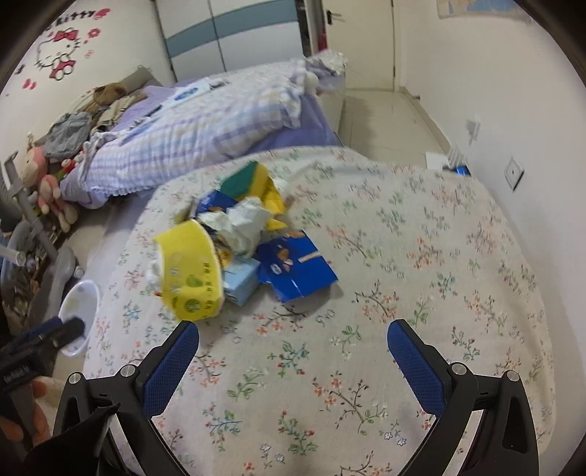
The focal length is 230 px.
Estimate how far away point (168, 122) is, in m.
0.517
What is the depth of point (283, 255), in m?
0.269
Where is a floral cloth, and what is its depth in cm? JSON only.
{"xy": [300, 387], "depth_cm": 20.1}
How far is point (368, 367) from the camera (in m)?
0.207
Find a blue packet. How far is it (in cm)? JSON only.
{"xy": [293, 266], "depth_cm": 25.8}
